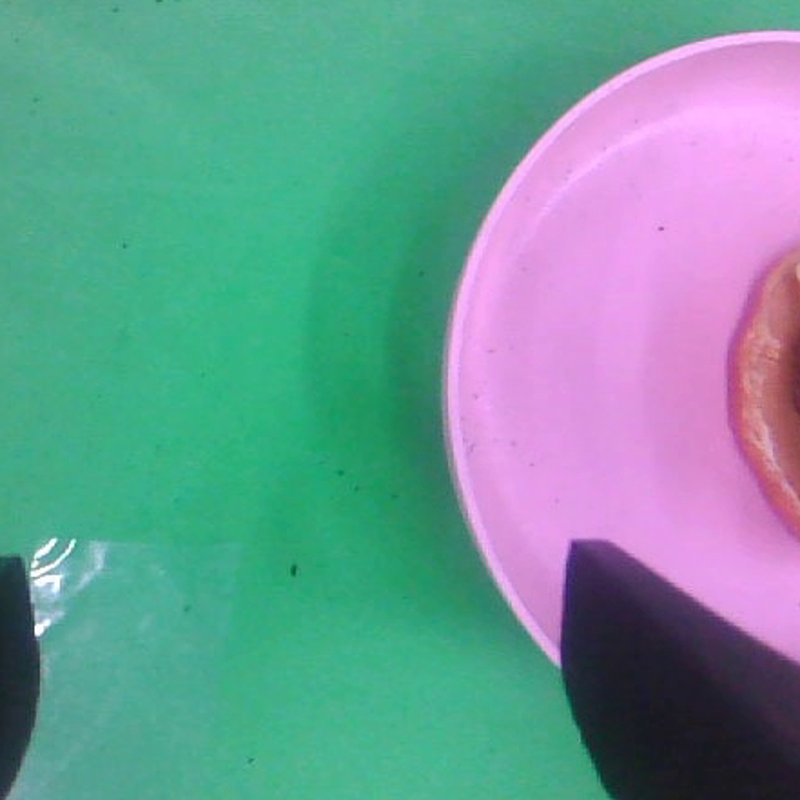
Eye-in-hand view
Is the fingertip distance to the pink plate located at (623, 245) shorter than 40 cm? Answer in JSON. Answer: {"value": true}
